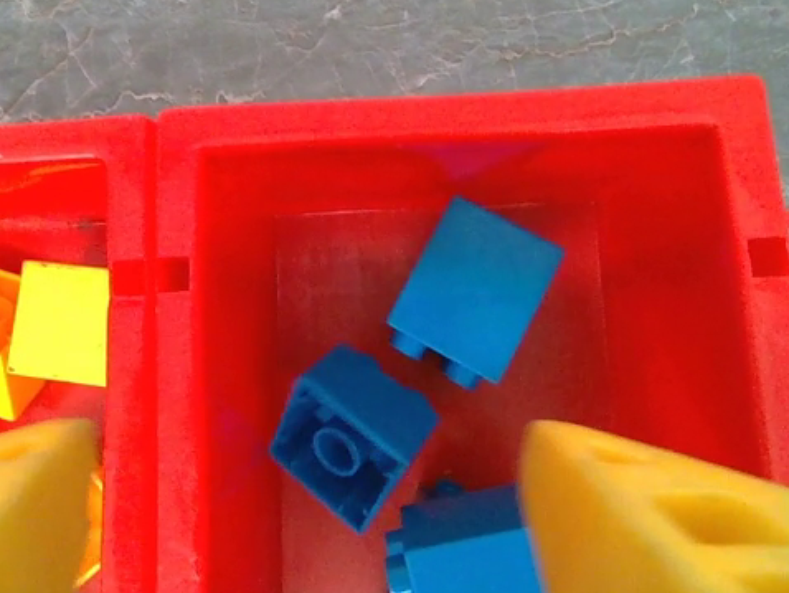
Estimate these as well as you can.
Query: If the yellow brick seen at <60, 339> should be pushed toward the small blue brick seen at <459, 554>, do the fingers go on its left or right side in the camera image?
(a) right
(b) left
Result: (b)
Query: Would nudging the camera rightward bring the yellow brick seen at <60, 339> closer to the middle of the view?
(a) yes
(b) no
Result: (b)
